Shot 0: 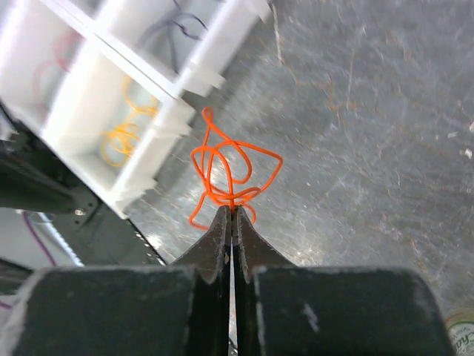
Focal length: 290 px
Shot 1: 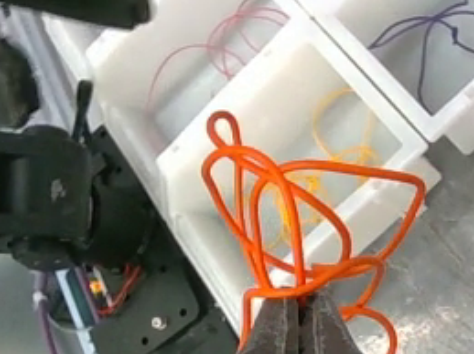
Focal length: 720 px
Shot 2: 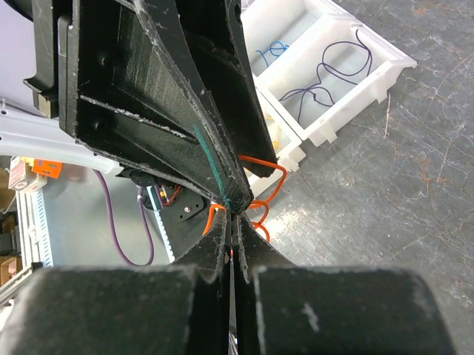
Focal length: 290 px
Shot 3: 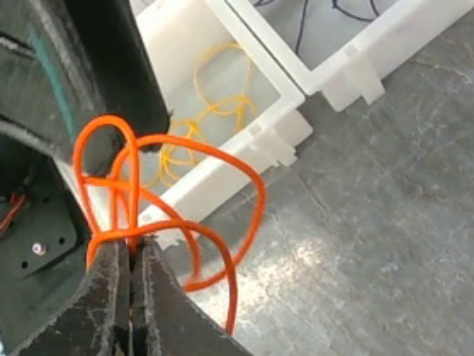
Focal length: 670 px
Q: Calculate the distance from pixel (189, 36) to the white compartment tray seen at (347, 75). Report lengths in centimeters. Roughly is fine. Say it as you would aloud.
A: twelve centimetres
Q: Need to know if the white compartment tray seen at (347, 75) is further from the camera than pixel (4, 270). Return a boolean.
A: false
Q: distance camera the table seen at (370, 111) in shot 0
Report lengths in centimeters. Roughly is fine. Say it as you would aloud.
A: thirty centimetres
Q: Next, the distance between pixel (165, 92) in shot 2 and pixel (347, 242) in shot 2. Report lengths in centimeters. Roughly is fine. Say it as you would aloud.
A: thirty-seven centimetres
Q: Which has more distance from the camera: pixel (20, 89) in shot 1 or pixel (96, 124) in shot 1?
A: pixel (96, 124) in shot 1
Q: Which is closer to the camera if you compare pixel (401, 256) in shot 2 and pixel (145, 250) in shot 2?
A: pixel (401, 256) in shot 2
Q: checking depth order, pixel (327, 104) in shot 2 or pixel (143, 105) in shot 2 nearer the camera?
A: pixel (143, 105) in shot 2
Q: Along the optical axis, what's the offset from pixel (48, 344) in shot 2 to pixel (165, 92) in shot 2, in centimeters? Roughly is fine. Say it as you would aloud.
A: eight centimetres
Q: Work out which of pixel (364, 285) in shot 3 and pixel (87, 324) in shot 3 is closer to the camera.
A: pixel (87, 324) in shot 3
